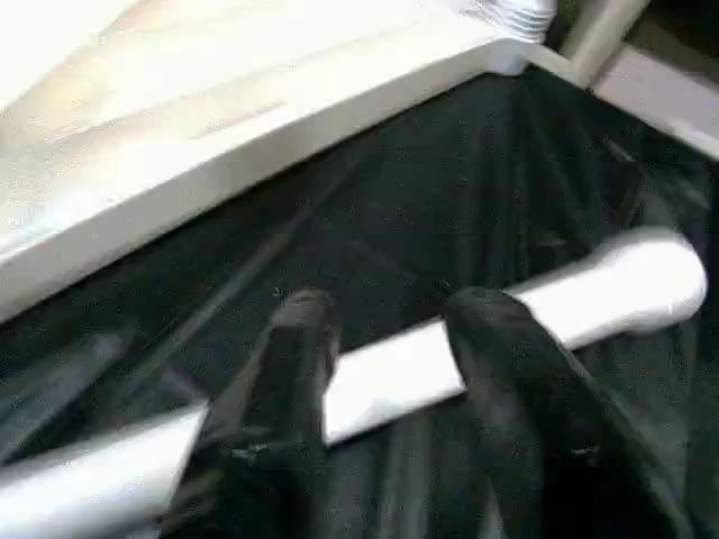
The loose leg near (393, 376) has a depth from the camera of nineteen centimetres.
The spot at (227, 409) has a depth from the camera of seven centimetres.
From the lens, the spot at (362, 447) is about eighteen centimetres away.
From the loose leg near (393, 376) to the spot at (362, 447) it is three centimetres.
